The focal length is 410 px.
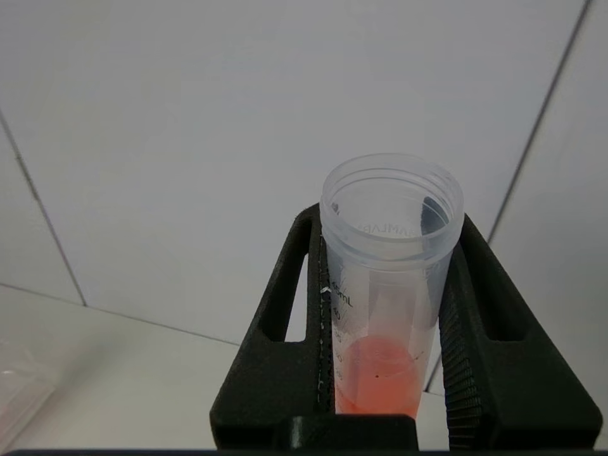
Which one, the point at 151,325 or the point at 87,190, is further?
the point at 151,325

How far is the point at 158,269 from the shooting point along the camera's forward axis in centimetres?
42.2

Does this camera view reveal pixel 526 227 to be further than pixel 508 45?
Yes

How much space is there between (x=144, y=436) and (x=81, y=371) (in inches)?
4.15

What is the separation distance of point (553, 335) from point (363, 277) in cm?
31.2

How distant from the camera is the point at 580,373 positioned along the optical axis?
1.126 ft

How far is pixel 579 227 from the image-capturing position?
26.3 centimetres

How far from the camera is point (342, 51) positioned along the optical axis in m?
0.245

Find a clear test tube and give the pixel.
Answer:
[391, 253]

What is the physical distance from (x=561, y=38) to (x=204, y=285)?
1.154 feet

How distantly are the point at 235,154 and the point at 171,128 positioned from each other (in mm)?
51

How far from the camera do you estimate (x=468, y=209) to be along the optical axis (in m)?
0.281

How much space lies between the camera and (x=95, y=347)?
462 millimetres

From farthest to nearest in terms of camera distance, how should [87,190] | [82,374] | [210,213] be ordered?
[82,374] > [87,190] > [210,213]

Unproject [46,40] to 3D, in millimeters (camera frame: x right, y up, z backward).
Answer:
(-176, 129, -304)

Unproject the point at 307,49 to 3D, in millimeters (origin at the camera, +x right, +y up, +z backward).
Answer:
(3, 108, -251)

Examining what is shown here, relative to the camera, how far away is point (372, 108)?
260 millimetres

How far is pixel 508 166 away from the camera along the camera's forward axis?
0.835 ft
